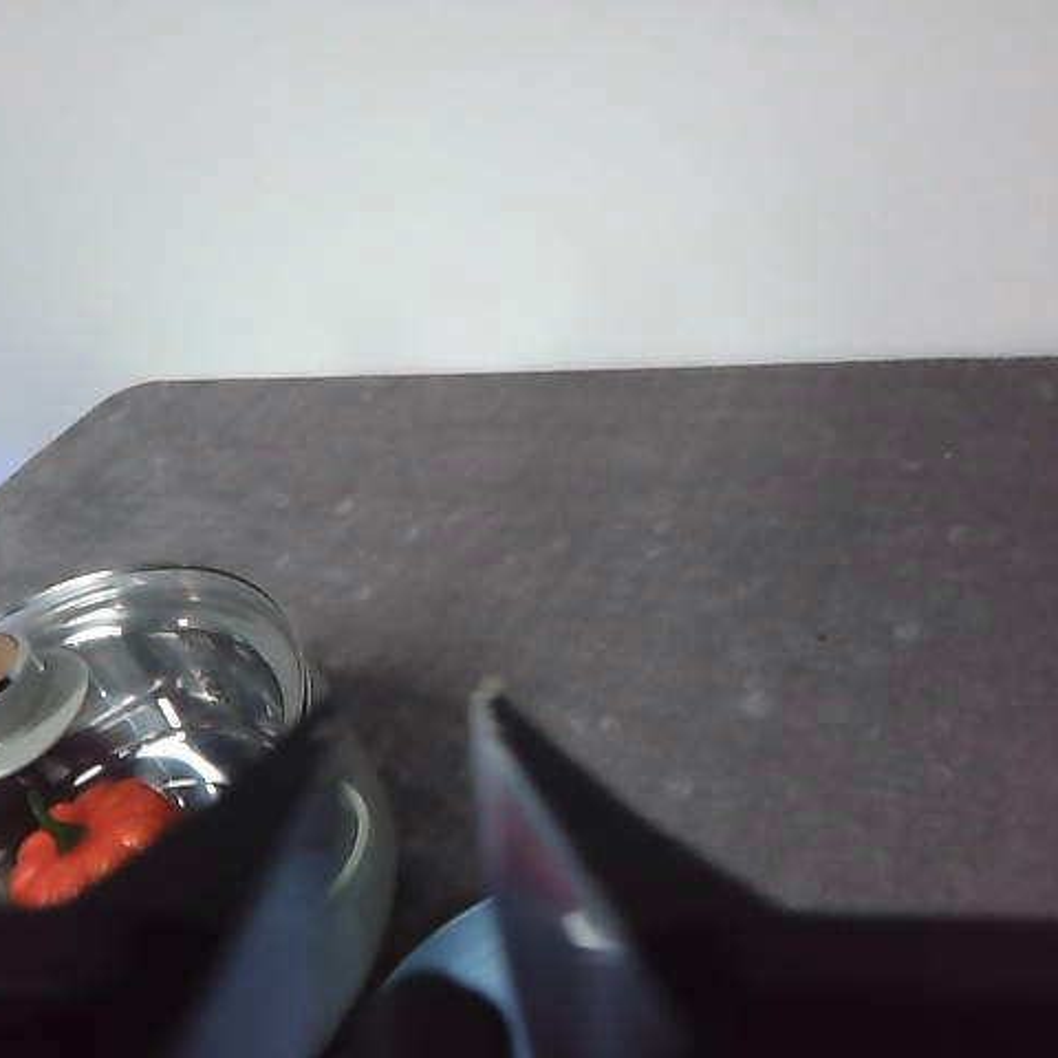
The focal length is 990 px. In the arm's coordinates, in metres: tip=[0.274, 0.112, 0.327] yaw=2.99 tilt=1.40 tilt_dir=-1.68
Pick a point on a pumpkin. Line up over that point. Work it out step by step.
Pumpkin: at (87, 834)
Going straight down, the gripper lands: below the image
Error right in the image ≈ -0.194 m
Error up in the image ≈ 0.198 m
Image right, in the arm's axes = (cos(yaw), sin(yaw)) = (cos(2.99), sin(2.99)) = (-0.989, 0.151)
Image up, in the arm's axes = (-sin(yaw), cos(yaw)) = (-0.151, -0.989)
Move = error right · image right + error up · image up = -0.194 · (-0.989, 0.151) + 0.198 · (-0.151, -0.989) = (0.162, -0.225) m
Target = tip + move = (0.274, 0.112) + (0.162, -0.225) = (0.436, -0.113) m
Distance to move = √(0.162² + (-0.225)²) = 0.277 m
Lined up already (within 0.02 m)? 0.277 ≥ 0.02, so no
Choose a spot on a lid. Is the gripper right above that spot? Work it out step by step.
Lid: at (197, 664)
Going straight down, the gripper lands: below the image
Error right in the image ≈ -0.162 m
Error up in the image ≈ 0.298 m
Image right, in the arm's axes = (cos(yaw), sin(yaw)) = (cos(2.99), sin(2.99)) = (-0.989, 0.151)
Image up, in the arm's axes = (-sin(yaw), cos(yaw)) = (-0.151, -0.989)
Move = error right · image right + error up · image up = -0.162 · (-0.989, 0.151) + 0.298 · (-0.151, -0.989) = (0.115, -0.319) m
Target = tip + move = (0.274, 0.112) + (0.115, -0.319) = (0.389, -0.207) m
Distance to move = √(0.115² + (-0.319)²) = 0.339 m
Lined up (within 0.02 m)? 0.339 ≥ 0.02, so no
